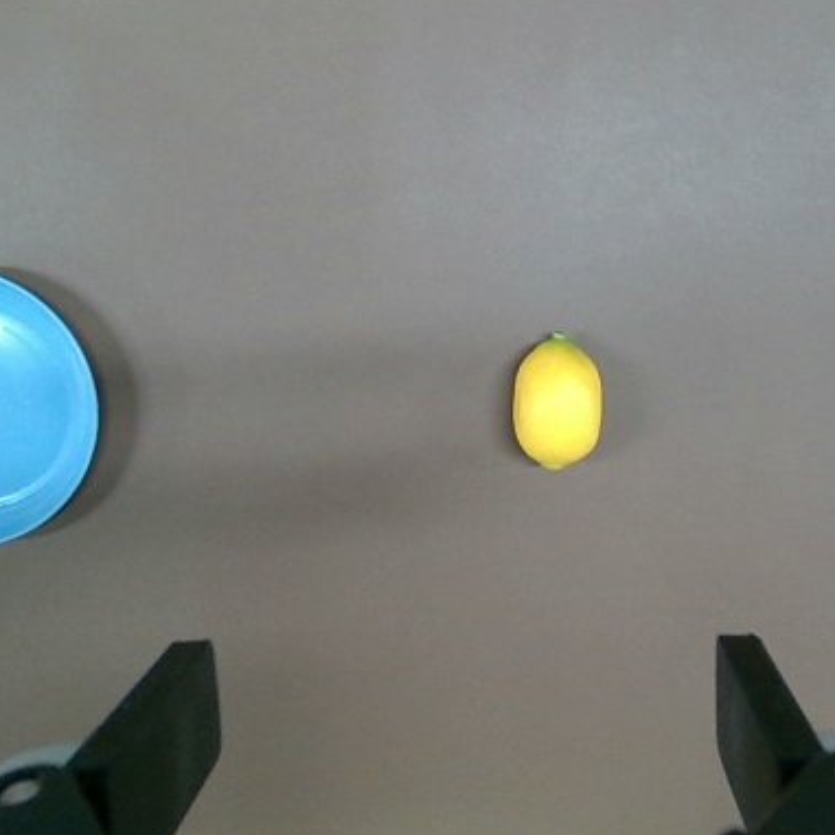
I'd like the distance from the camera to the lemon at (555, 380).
Looking through the camera, the lemon at (555, 380) is about 55.3 centimetres away.
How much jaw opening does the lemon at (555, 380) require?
The span of the lemon at (555, 380) from edge to edge is 5.8 centimetres.
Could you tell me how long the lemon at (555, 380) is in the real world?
The longest visible dimension of the lemon at (555, 380) is 9.0 centimetres.
